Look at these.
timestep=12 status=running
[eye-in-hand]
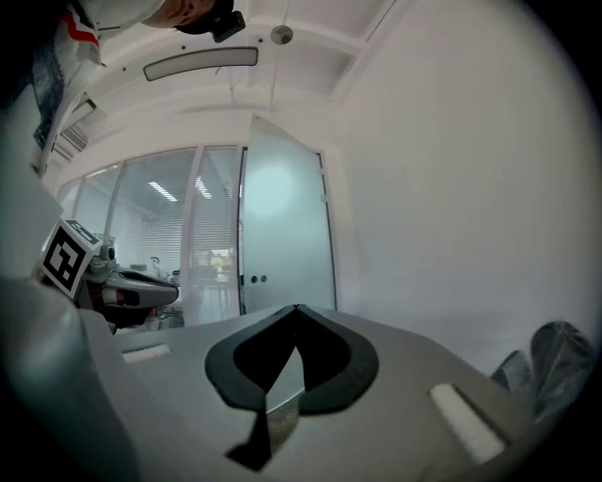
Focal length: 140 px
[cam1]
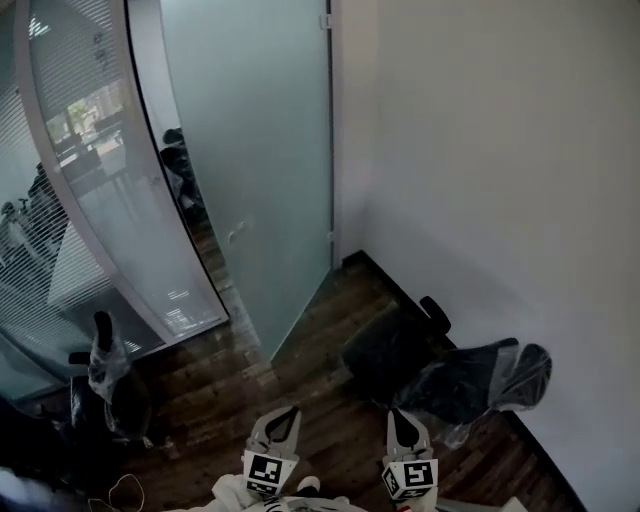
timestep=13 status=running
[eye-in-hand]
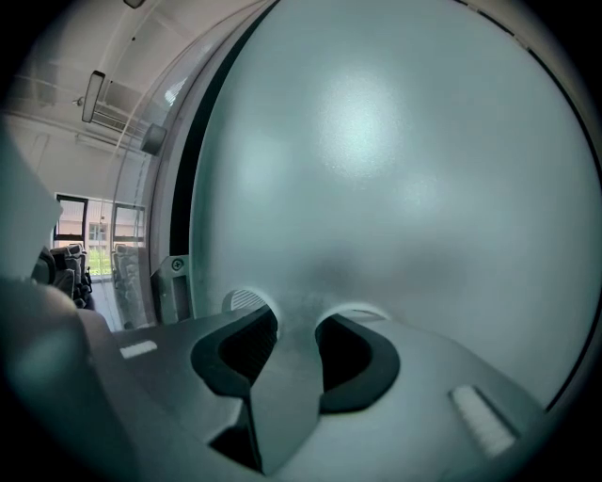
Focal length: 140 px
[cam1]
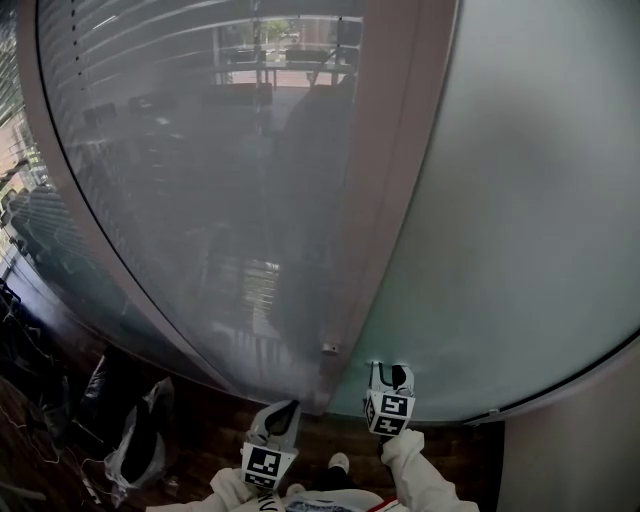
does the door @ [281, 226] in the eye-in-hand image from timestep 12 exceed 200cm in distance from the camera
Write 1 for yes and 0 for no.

0

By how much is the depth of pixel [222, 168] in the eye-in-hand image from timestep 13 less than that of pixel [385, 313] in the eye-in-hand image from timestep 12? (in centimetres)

80.4cm.

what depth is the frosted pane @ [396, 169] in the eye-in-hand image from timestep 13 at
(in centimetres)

9.0cm.

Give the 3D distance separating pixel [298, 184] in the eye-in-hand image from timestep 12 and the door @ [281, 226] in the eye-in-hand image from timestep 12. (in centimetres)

43.7cm.

